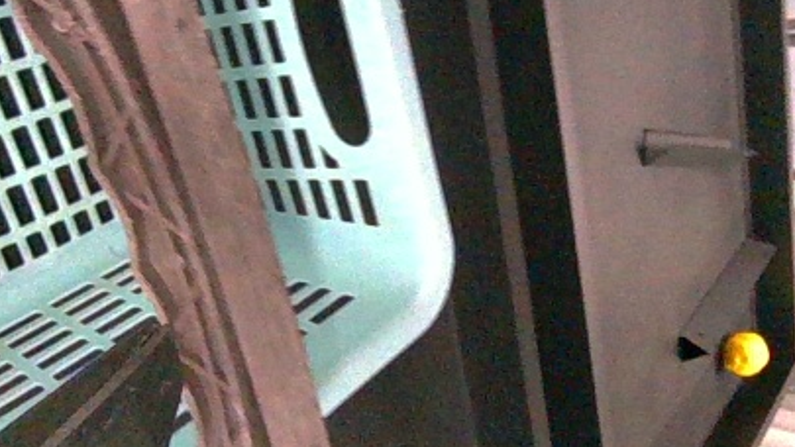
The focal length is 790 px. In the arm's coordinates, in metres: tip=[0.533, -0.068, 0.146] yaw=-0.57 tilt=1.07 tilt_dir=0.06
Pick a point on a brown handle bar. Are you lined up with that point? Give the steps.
Brown handle bar: pixel (150, 173)
Spot straight below the gripper: (126, 294)
Offset right in the image ≈ 0.001 m
Offset up in the image ≈ 0.022 m
Image right, in the arm's axes = (cos(yaw), sin(yaw)) = (cos(-0.57), sin(-0.57)) = (0.842, -0.540)
Image up, in the arm's axes = (-sin(yaw), cos(yaw)) = (0.540, 0.842)
Move = offset right × image right + offset up × image up = 0.001 × (0.842, -0.540) + 0.022 × (0.540, 0.842) = (0.013, 0.018) m
New position = tip + move = (0.533, -0.068) + (0.013, 0.018) = (0.546, -0.050) m
Distance to move = √(0.013² + 0.018²) = 0.022 m
Lined up (within 0.02 m)? 0.022 ≥ 0.02, so no
